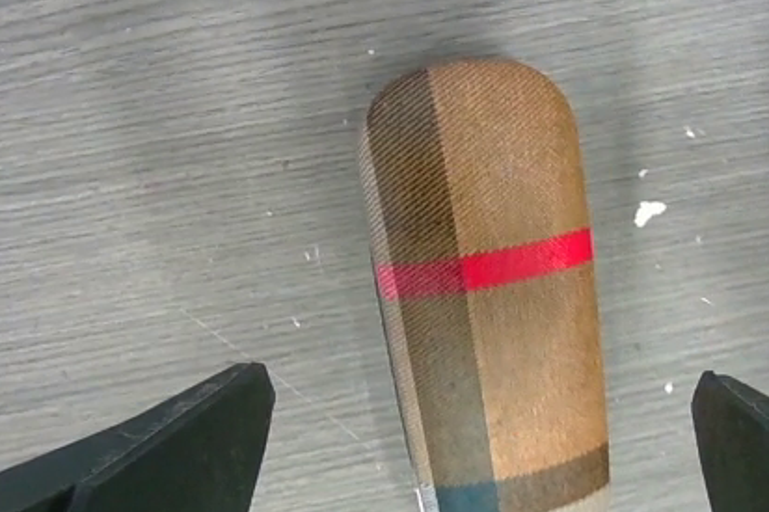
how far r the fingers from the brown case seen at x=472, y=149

66 millimetres

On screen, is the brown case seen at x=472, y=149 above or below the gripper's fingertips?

above

